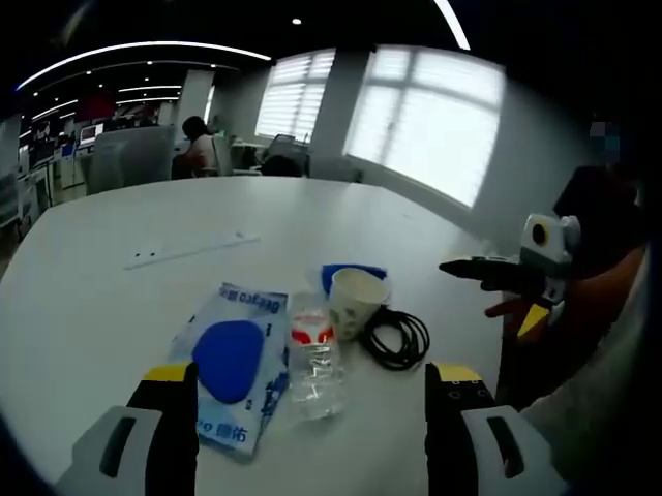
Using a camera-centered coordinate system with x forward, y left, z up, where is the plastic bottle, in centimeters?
(20.8, 1.3, -9.9)

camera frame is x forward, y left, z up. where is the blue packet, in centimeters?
(21.7, 10.3, -11.3)

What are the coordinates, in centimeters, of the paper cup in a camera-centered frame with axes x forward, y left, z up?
(25.6, -3.8, -5.2)

